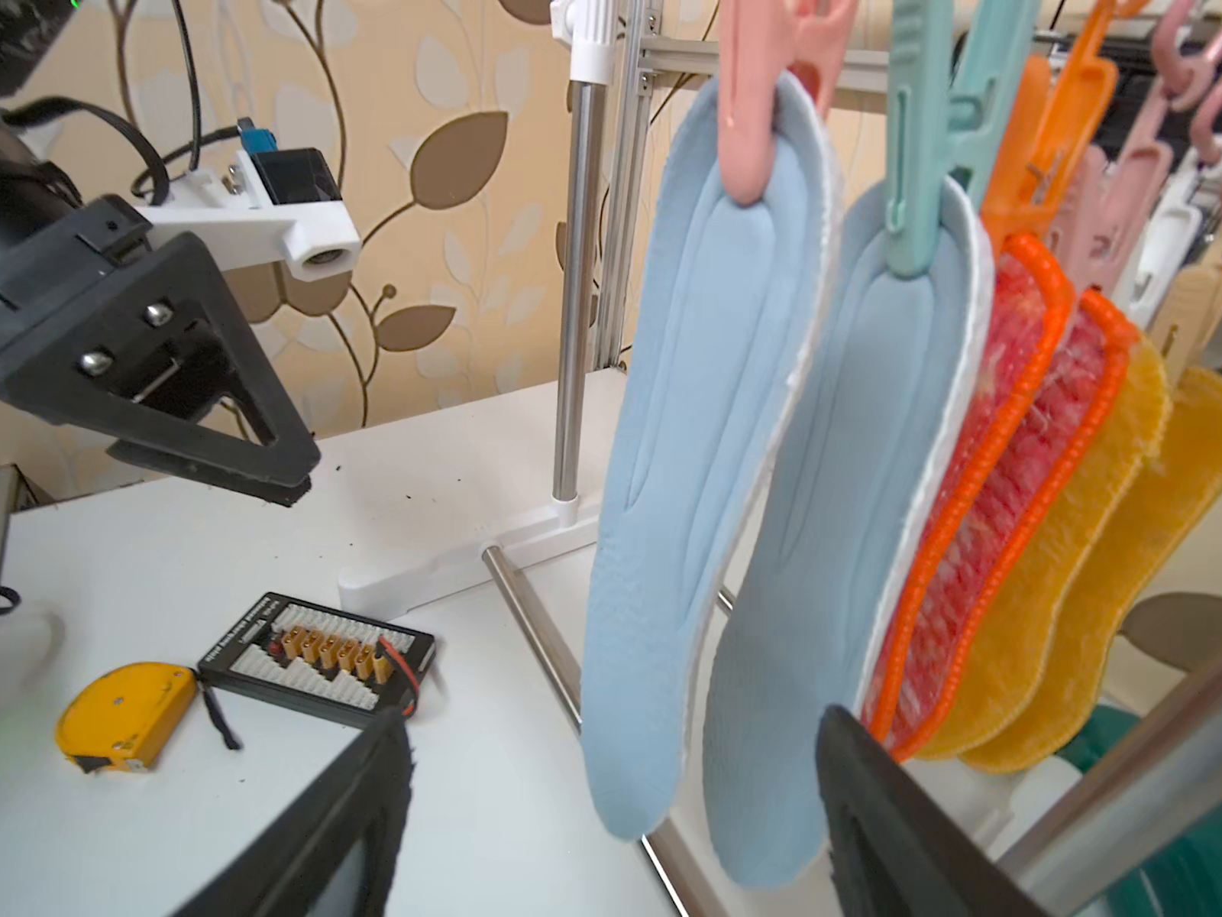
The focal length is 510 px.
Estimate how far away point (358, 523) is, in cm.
51.3
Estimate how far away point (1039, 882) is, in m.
0.188
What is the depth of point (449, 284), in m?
0.697
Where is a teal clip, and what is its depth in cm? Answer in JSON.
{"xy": [945, 125], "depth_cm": 11.1}
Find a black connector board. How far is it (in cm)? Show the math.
Position in the image: (263, 663)
Opposite edges: (224, 635), (414, 686)
Span in the image = sqrt((414 - 224)**2 + (686 - 635)**2) = 197 px
Real span ~ 15.0 cm
Depth = focal length * real span / span in the image = 510 * 15.0 / 197 = 38.8 cm
